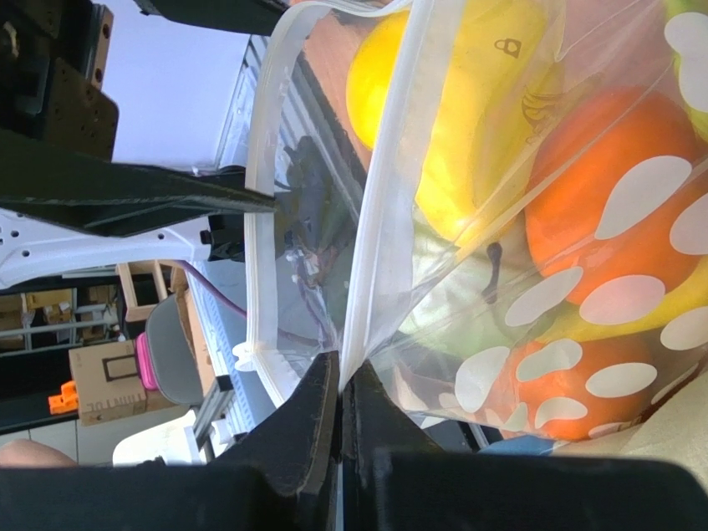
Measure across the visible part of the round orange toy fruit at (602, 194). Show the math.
True span: about 5.5 cm
Edge pixels: (526, 206), (705, 180)
Span in the image = sqrt((705 - 526)^2 + (206 - 180)^2) = 181 px
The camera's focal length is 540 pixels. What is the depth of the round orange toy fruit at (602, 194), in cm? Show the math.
Distance from the camera = focal length * true span / span in the image = 540 * 5.5 / 181 = 16.4 cm
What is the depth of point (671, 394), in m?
0.227
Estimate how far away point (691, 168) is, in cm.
16.8
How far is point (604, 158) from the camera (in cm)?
16.7
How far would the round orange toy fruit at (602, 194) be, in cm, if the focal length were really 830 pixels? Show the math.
Distance from the camera = focal length * true span / span in the image = 830 * 5.5 / 181 = 25.2 cm
